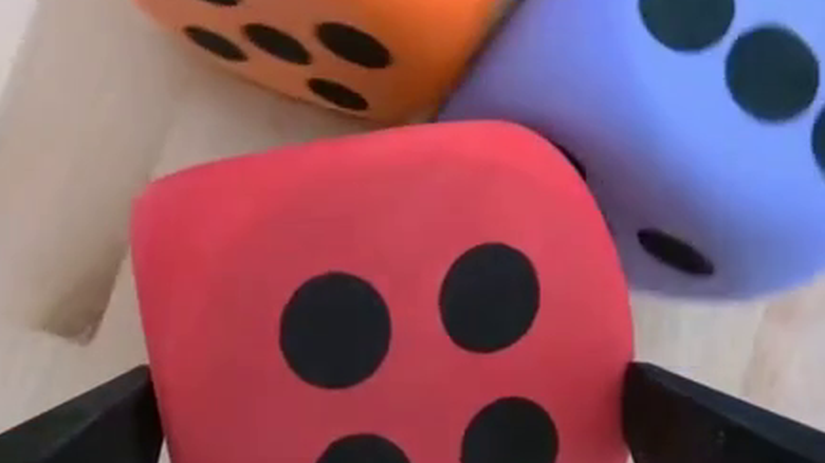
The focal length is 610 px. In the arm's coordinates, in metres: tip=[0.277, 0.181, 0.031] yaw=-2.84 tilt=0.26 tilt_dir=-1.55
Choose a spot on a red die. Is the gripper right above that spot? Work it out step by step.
Red die: at (385, 369)
Spot straight below the gripper: (390, 390)
Error right in the image ≈ -0.003 m
Error up in the image ≈ 0.007 m
Image right, in the arm's axes = (cos(yaw), sin(yaw)) = (cos(-2.84), sin(-2.84)) = (-0.955, -0.297)
Image up, in the arm's axes = (-sin(yaw), cos(yaw)) = (0.297, -0.955)
Move = error right * image right + error up * image up = -0.003 * (-0.955, -0.297) + 0.007 * (0.297, -0.955) = (0.005, -0.006) m
Target = tip + move = (0.277, 0.181) + (0.005, -0.006) = (0.282, 0.175) m
Length of the move = sqrt(0.005^2 + (-0.006)^2) = 0.008 m
Lined up (within 0.02 m)? 0.008 < 0.02, so yes
